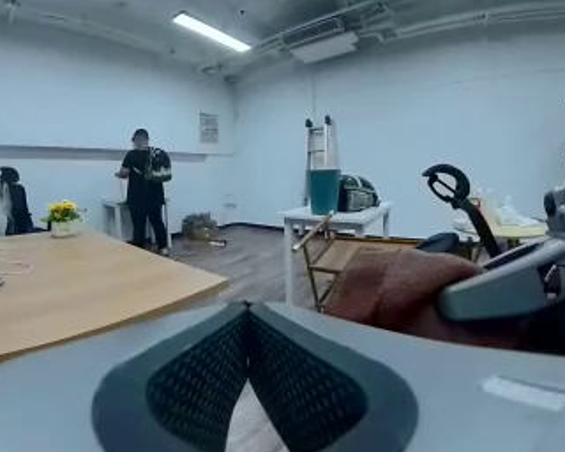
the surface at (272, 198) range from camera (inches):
187.0
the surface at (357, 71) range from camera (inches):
139.1
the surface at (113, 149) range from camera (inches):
121.4
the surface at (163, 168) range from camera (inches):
111.7
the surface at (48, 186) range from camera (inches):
98.6
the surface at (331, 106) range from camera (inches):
152.1
